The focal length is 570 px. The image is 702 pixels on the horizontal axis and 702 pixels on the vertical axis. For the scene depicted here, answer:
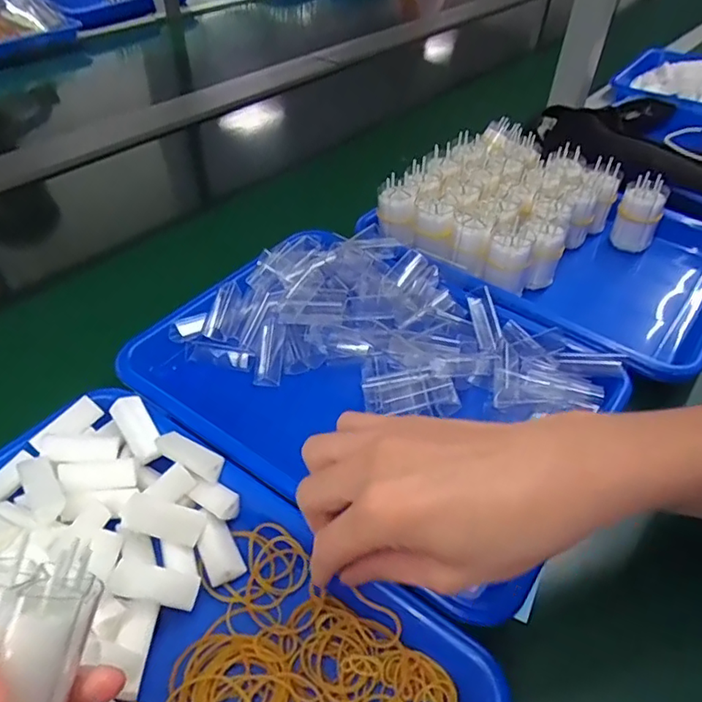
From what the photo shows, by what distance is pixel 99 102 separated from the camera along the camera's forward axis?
4.468 ft

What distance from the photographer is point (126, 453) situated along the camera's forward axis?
37.6cm

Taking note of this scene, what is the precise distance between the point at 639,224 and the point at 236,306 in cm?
40.3

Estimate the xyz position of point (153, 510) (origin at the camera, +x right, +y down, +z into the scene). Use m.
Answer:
(-0.113, 0.091, 0.325)

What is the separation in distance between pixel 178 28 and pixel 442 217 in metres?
1.121

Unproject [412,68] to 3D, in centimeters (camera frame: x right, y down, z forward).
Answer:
(11.5, -53.4, 106.7)

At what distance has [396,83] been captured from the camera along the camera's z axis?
1.096 metres

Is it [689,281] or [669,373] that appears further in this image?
[689,281]

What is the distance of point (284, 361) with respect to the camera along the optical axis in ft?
1.471

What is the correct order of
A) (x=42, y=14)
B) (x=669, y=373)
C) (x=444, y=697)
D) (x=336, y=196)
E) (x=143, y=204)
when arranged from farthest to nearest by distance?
(x=143, y=204) > (x=336, y=196) > (x=42, y=14) > (x=669, y=373) > (x=444, y=697)

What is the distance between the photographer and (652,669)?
0.352m

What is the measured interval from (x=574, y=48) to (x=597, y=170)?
1.115 feet

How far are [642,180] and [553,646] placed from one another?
432 millimetres

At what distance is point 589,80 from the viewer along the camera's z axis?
35.26 inches

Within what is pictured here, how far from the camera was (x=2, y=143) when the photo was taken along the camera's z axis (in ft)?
4.338

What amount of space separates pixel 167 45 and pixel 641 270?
3.942 ft

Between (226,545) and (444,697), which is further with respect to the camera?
(226,545)

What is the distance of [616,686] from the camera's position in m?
0.357

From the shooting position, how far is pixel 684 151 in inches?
28.66

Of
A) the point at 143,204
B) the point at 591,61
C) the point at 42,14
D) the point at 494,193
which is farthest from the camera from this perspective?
the point at 143,204

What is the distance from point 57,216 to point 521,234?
1.507 metres

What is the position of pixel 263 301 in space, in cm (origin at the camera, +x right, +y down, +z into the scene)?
(-7.5, -4.2, 48.4)

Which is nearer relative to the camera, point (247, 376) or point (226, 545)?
point (226, 545)
